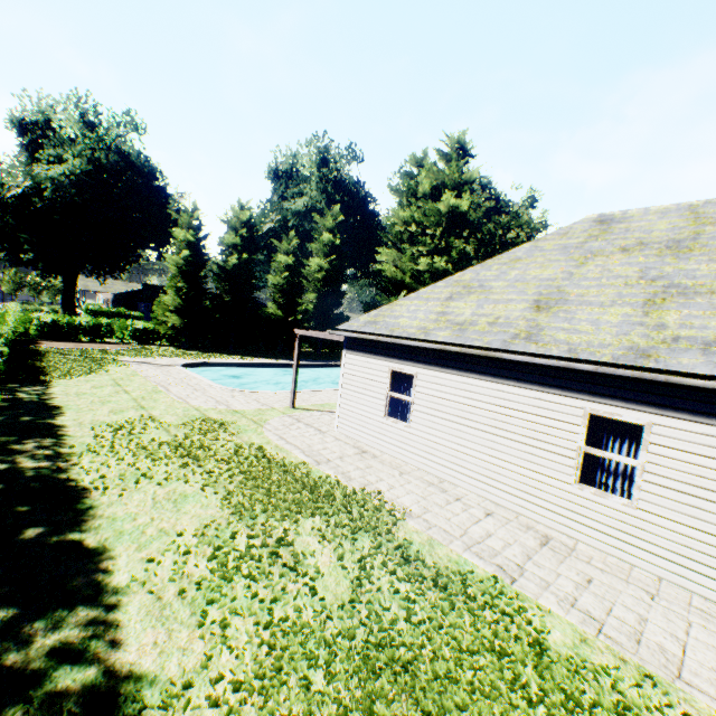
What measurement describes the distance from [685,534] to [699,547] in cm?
23

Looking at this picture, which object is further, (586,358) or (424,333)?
(424,333)

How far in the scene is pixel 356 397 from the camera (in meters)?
11.4

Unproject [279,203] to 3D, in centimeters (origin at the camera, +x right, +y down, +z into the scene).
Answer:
(-1067, -2096, 4844)

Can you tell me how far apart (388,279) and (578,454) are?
120 ft

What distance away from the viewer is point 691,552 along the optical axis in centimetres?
570

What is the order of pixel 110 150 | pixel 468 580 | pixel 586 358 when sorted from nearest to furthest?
pixel 468 580
pixel 586 358
pixel 110 150

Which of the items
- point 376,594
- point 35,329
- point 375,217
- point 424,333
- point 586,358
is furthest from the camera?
point 375,217

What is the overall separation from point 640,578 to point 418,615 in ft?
13.4

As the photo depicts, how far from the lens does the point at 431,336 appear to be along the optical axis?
363 inches

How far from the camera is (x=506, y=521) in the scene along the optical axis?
23.9ft

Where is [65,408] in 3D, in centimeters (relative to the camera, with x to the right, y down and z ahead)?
(-922, 160, 1128)

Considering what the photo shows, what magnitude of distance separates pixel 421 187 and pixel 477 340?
117 ft

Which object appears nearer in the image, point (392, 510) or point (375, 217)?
point (392, 510)

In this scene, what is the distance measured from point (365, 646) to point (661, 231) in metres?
11.1

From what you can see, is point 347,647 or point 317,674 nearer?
point 317,674

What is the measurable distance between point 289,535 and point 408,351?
5.64 metres

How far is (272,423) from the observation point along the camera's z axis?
12.2 metres

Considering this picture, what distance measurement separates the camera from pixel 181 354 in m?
27.0

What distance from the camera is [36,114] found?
38.0 m

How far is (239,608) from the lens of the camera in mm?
4414

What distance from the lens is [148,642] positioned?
3.83 m

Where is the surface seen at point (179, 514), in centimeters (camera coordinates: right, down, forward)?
(-312, 273, 627)
